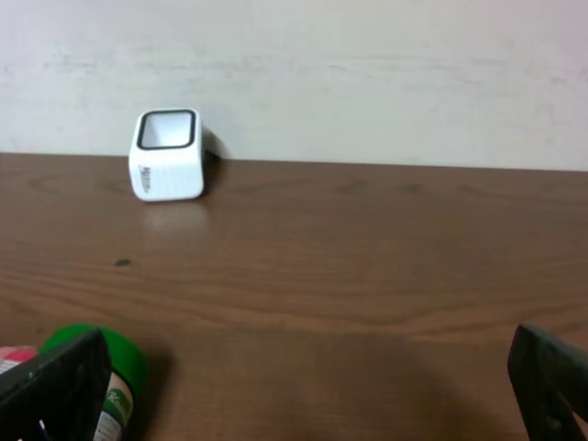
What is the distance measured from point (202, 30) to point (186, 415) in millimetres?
475

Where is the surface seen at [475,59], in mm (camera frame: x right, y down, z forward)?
(238, -210, 509)

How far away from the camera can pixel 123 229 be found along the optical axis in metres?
0.458

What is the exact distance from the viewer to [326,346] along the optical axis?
30.7 cm

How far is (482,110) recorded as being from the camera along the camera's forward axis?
54.1 centimetres

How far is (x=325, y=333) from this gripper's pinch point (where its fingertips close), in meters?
0.231

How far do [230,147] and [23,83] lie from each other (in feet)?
1.075

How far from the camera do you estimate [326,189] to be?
530 mm

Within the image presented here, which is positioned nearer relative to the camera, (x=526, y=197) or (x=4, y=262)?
(x=4, y=262)

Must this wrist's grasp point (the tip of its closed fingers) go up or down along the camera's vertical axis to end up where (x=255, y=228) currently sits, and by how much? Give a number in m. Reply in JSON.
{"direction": "up", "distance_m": 0.025}

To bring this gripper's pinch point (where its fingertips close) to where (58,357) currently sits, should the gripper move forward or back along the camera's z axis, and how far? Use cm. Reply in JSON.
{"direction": "back", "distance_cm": 1.7}

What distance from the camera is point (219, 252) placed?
16.36 inches

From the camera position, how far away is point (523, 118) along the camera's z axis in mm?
538

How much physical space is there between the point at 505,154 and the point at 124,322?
0.538 metres

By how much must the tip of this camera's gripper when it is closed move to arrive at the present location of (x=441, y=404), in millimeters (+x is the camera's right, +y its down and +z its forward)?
(96, 88, 166)

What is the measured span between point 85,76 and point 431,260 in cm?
54.9

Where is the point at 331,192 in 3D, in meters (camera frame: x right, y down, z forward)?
(0.050, -0.036, 0.523)

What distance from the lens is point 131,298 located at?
35.8 cm

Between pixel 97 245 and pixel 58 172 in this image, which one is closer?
pixel 97 245

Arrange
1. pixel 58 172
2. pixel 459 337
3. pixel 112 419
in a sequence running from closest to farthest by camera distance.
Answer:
pixel 112 419
pixel 459 337
pixel 58 172

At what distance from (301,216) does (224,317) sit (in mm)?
176

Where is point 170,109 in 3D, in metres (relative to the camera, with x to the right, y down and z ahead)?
(-0.167, -0.151, 0.545)

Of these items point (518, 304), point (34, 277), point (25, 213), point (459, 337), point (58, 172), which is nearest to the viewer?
point (459, 337)

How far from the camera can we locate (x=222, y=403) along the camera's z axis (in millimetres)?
267

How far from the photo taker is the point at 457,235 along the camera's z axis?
1.415 ft

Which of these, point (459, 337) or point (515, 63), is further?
point (515, 63)

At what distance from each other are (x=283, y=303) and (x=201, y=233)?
14.8 cm
